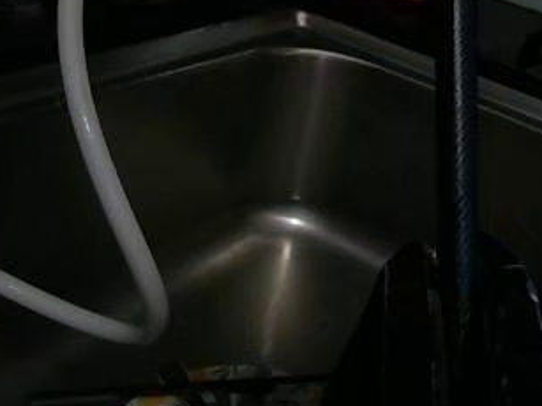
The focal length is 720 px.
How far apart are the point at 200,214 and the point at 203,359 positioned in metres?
0.117

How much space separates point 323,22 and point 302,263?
21.2 centimetres

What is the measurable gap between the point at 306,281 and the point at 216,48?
0.205m

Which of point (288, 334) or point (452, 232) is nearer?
point (452, 232)

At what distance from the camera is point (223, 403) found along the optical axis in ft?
1.682

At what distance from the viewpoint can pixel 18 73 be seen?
44.7cm

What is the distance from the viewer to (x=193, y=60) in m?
0.540

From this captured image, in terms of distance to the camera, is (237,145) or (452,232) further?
(237,145)

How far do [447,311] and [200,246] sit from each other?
1.702ft

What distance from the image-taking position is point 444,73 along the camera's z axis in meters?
0.091

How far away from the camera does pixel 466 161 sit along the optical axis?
0.091m

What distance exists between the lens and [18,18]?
46.6cm

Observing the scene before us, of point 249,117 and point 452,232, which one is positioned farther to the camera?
point 249,117

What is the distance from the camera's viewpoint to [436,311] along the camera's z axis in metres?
0.087

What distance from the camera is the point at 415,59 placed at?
0.594 metres

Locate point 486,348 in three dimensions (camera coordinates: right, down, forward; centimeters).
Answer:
(2.4, 1.7, 8.0)

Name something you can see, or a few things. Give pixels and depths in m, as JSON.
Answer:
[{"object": "chopstick", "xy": [456, 48], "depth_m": 0.089}]

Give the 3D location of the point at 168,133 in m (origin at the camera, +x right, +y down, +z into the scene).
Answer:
(-0.073, -0.051, 0.537)
